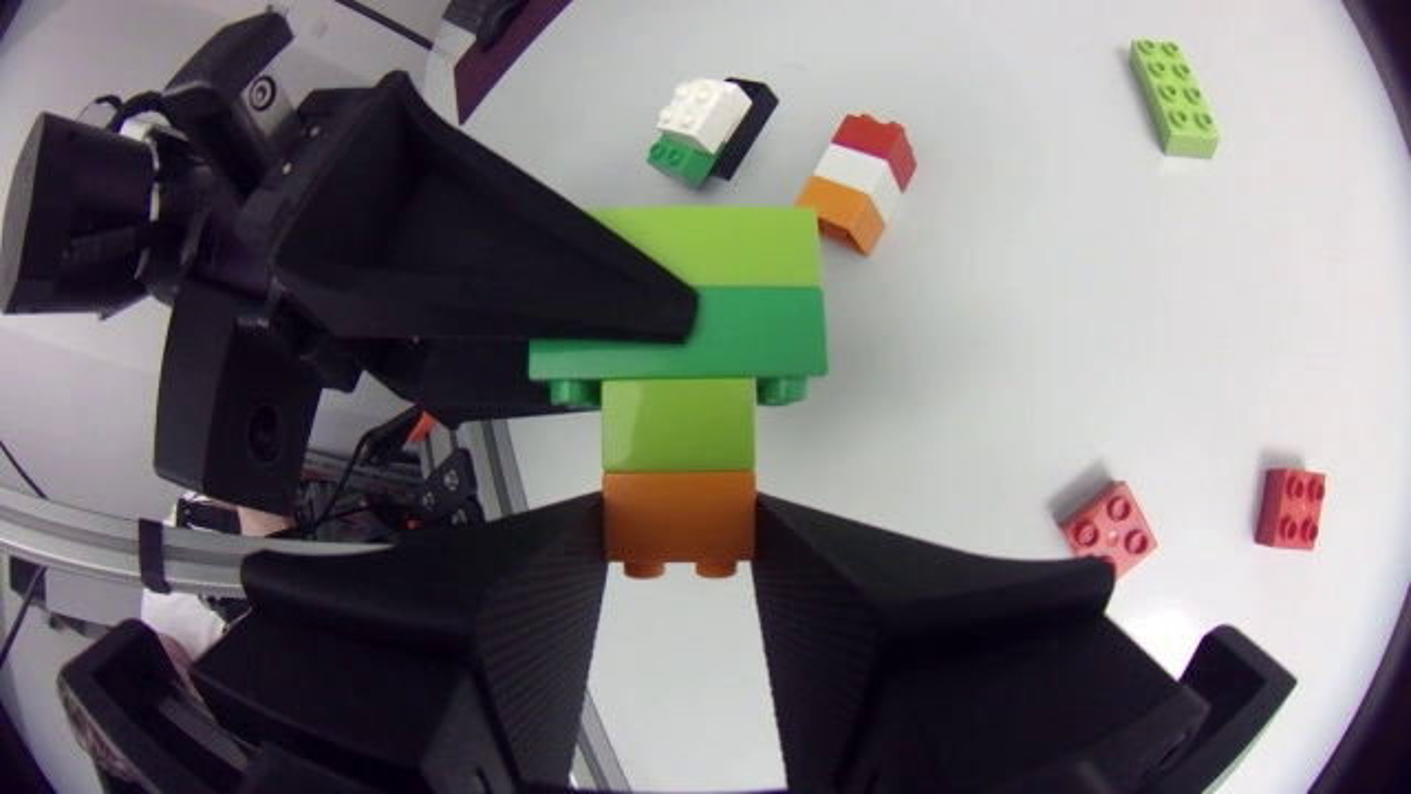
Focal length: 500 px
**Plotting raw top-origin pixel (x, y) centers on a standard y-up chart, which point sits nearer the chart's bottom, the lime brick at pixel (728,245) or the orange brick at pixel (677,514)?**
the lime brick

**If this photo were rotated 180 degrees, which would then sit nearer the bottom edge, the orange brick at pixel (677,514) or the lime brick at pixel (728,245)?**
the lime brick

